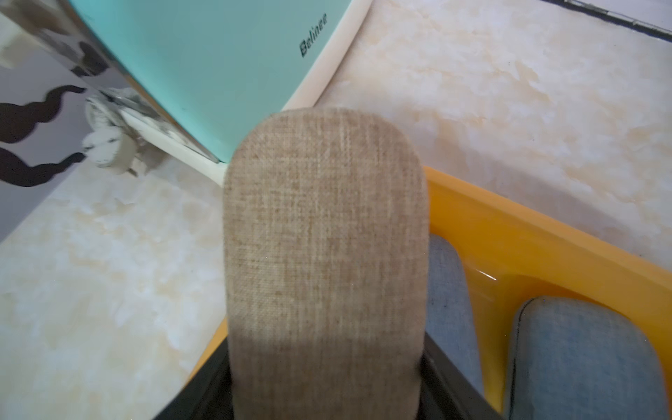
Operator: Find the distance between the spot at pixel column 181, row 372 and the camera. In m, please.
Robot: 0.188 meters
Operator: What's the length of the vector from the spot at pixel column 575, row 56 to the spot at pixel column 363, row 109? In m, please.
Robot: 0.218 meters
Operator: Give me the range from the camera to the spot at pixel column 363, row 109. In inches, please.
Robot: 9.6 inches
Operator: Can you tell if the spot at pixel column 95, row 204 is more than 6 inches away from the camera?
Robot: yep
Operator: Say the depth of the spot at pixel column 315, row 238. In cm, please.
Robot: 6.8 centimeters
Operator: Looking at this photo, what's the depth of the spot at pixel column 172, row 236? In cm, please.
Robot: 22.5 centimeters
